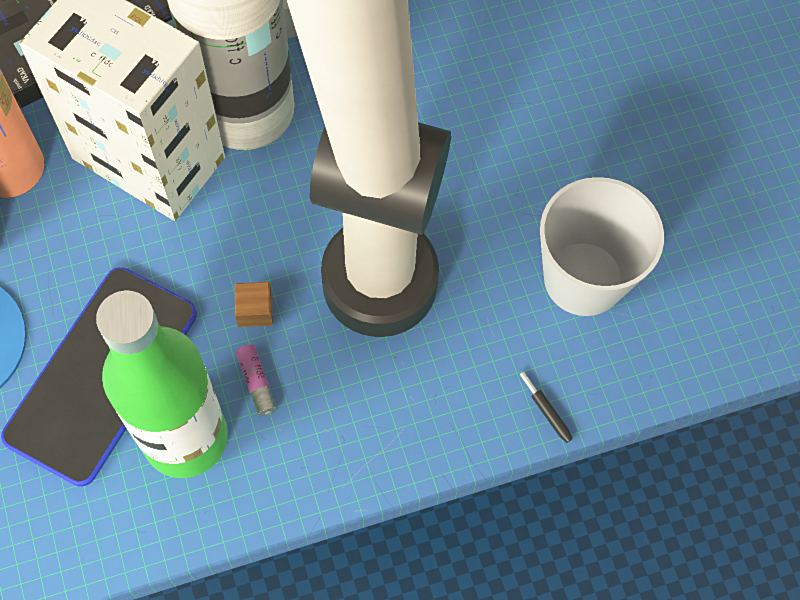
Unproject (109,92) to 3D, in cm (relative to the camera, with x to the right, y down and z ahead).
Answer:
(-18.4, -13.2, 81.0)

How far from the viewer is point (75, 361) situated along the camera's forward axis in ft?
2.957

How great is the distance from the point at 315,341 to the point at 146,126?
0.654 ft

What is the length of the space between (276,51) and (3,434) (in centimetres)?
32.4

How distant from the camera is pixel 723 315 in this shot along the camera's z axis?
0.933m

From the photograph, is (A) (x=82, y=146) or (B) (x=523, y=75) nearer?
(A) (x=82, y=146)

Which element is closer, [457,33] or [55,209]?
[55,209]

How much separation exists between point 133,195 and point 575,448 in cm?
37.6

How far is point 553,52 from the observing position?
101.4 cm

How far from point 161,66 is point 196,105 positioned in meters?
0.061

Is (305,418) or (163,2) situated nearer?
(305,418)

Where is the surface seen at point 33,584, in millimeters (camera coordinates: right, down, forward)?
(-244, 190, 851)

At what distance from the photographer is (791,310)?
93.5 centimetres

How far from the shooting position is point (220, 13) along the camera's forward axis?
809 millimetres

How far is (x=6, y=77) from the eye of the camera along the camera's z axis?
38.15 inches

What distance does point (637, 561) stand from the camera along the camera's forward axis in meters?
1.730

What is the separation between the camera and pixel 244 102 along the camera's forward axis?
912 mm
